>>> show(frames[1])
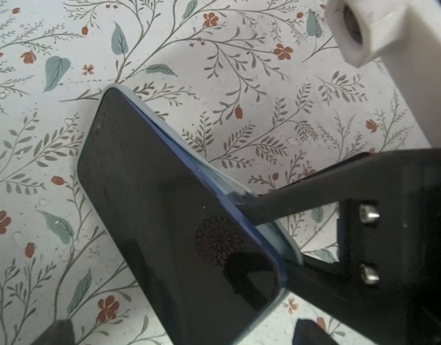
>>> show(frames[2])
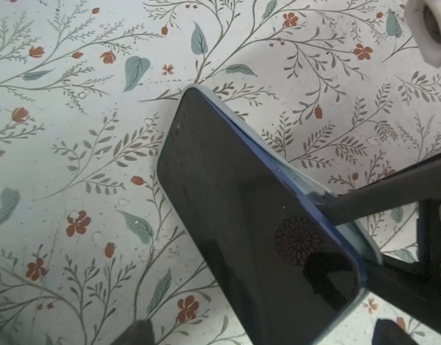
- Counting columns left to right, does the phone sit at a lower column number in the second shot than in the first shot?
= no
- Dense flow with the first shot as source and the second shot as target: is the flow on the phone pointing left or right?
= right
